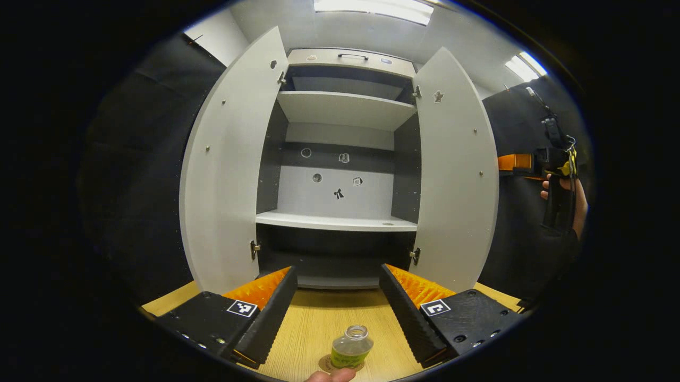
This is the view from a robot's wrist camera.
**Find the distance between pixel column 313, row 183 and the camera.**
~66.3 centimetres

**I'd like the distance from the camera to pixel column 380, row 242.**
~67.2 centimetres

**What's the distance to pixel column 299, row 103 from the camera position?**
~49.6 centimetres

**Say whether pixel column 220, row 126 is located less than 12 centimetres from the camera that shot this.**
No

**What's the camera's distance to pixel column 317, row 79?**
~51.9 centimetres

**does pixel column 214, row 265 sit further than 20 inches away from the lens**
No

